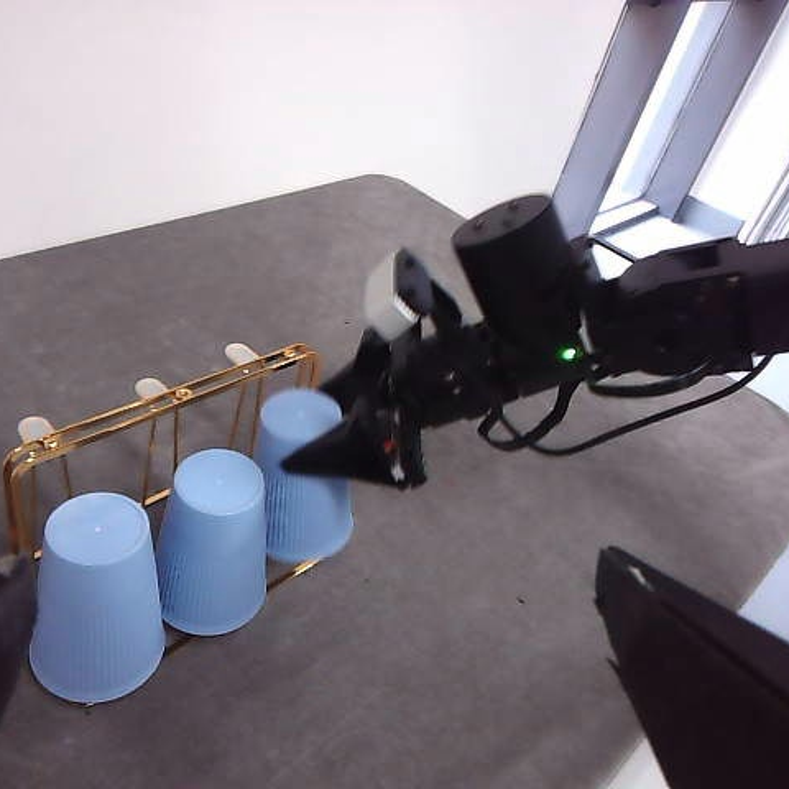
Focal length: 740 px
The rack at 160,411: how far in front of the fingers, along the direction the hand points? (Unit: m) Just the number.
0.333
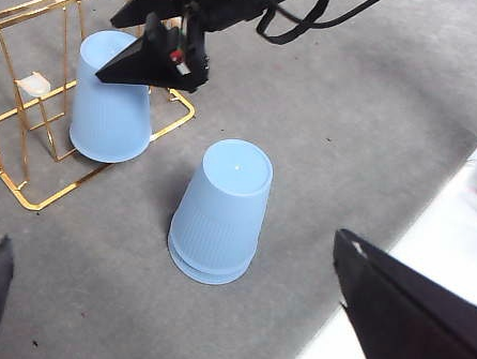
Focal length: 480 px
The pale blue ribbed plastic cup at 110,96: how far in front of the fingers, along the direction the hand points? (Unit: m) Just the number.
0.304
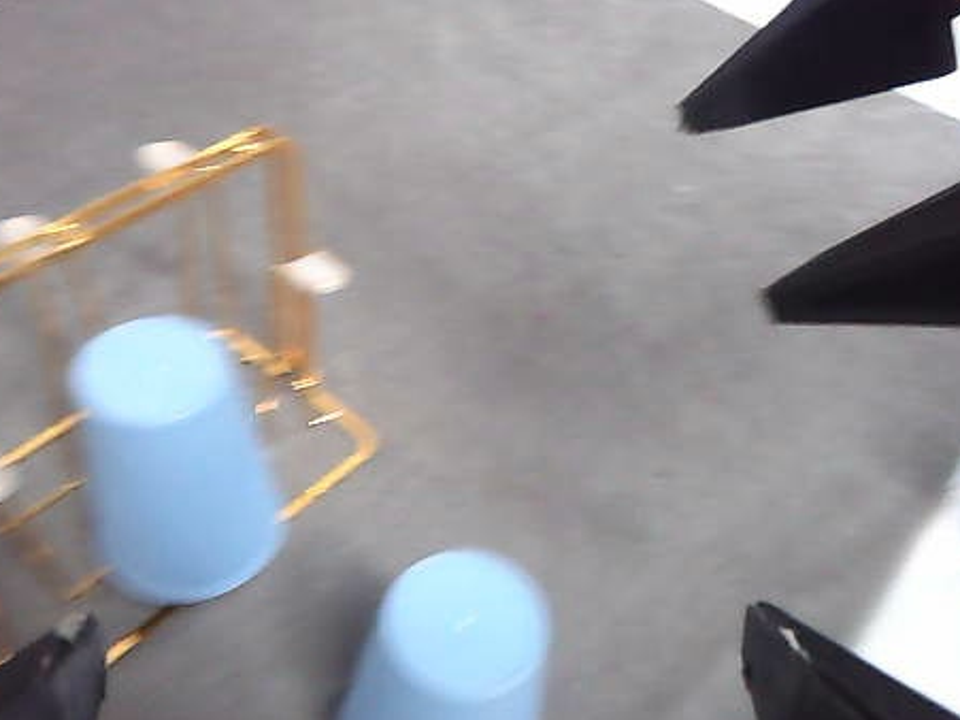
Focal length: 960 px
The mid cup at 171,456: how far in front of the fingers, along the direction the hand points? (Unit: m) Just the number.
0.229
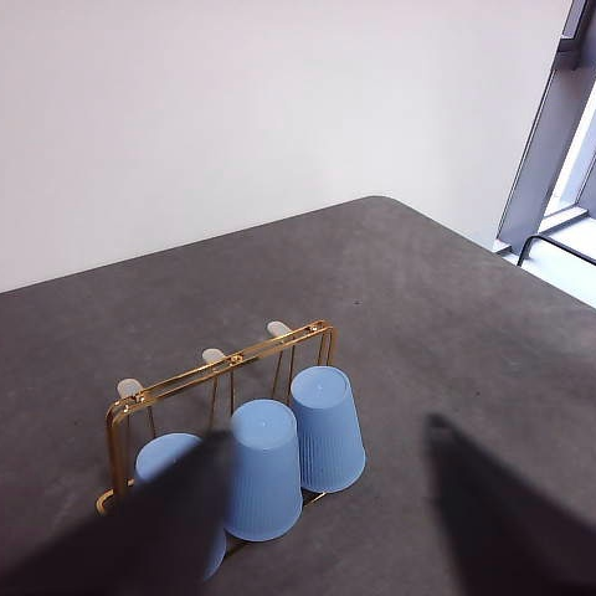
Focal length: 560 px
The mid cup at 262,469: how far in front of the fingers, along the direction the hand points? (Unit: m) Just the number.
0.284
